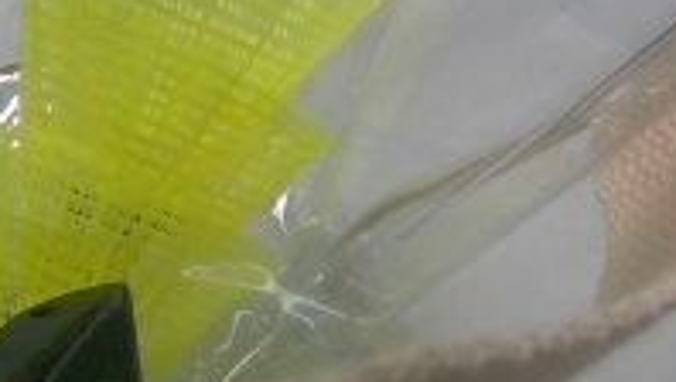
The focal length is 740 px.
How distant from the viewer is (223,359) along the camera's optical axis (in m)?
0.190

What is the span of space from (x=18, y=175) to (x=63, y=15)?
26 mm

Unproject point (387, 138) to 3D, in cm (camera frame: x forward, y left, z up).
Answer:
(26.5, -1.8, 1.8)

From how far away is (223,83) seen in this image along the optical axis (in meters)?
0.130

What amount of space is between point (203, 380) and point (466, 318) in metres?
0.072

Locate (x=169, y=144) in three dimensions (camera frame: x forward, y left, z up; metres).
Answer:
(0.129, 0.028, 0.007)

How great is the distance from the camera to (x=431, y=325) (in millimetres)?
201

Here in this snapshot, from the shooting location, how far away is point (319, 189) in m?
0.241

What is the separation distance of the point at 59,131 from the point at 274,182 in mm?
40

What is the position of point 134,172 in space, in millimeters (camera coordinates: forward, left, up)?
(128, 33, 3)

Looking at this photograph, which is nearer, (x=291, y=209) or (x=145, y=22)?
(x=145, y=22)

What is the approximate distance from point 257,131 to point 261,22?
1.9 cm

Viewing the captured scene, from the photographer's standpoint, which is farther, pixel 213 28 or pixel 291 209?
pixel 291 209

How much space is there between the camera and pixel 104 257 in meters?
0.131

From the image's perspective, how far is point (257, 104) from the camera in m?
0.136

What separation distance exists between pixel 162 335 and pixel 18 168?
0.142ft

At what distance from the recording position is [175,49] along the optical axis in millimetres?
126

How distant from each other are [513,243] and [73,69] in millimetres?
145

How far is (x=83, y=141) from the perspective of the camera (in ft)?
0.410

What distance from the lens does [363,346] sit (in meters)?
0.195
